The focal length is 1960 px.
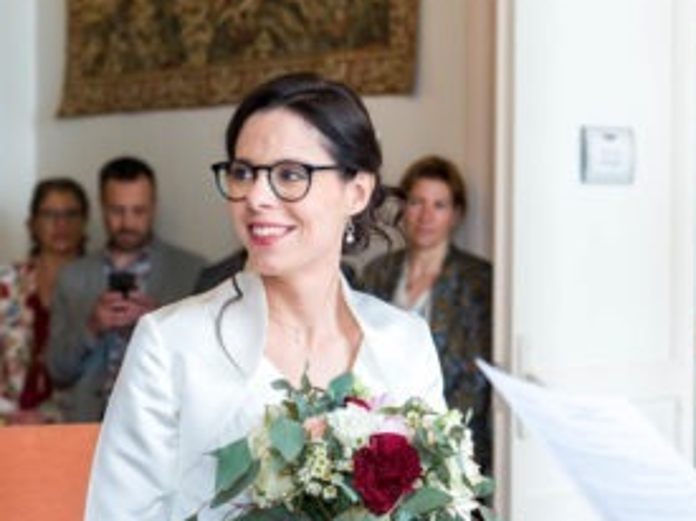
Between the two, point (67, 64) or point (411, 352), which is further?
point (67, 64)

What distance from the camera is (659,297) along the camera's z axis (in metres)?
5.71

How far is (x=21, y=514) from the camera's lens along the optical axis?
2864 mm

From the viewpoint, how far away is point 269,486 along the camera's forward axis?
2.31 meters

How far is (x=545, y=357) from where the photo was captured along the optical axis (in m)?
5.29

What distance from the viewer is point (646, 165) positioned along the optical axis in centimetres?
564

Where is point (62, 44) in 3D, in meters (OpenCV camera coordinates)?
(-1.10, -0.83, 7.56)

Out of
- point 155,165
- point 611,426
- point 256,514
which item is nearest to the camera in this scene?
point 611,426

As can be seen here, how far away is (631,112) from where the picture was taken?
5581 millimetres

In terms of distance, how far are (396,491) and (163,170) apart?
4766mm

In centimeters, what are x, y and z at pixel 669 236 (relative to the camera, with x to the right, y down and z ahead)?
(94, -7, 577)

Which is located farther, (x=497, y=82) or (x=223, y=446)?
(x=497, y=82)

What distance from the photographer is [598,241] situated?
5.47 metres

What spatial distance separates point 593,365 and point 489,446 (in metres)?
0.37

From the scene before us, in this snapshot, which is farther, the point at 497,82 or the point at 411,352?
the point at 497,82

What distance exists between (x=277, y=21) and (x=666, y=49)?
135cm

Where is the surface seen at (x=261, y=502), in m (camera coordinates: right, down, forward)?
(-0.10, 0.29, 2.34)

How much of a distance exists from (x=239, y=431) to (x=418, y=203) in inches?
117

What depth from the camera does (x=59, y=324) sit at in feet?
21.3

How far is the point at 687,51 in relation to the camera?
19.0ft

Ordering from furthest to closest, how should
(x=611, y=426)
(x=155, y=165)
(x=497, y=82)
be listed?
(x=155, y=165) → (x=497, y=82) → (x=611, y=426)

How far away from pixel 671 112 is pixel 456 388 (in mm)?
1091

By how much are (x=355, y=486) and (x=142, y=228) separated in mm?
4361
